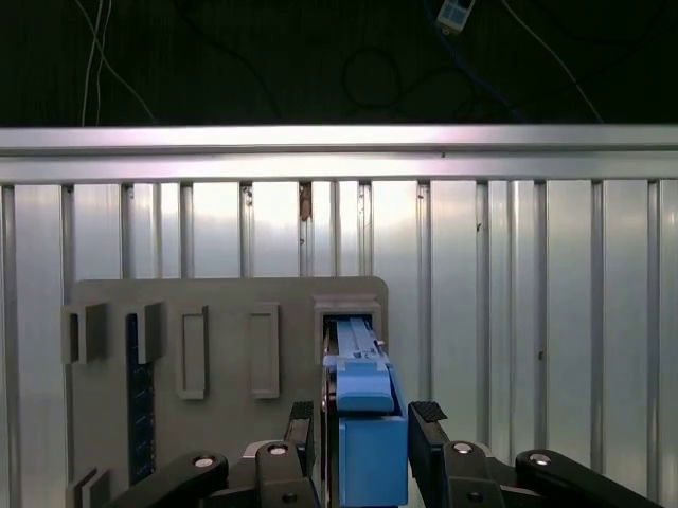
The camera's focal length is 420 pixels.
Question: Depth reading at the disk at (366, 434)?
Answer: approx. 12.3cm

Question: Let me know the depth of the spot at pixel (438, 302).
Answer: approx. 28.3cm

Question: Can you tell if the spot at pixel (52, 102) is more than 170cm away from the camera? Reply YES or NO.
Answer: NO

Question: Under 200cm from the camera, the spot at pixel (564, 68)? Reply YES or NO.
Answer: YES

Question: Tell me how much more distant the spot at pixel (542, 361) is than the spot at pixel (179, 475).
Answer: approx. 18.7cm

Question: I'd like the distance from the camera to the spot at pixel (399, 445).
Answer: approx. 12.3cm

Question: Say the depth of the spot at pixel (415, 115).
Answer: approx. 109.2cm

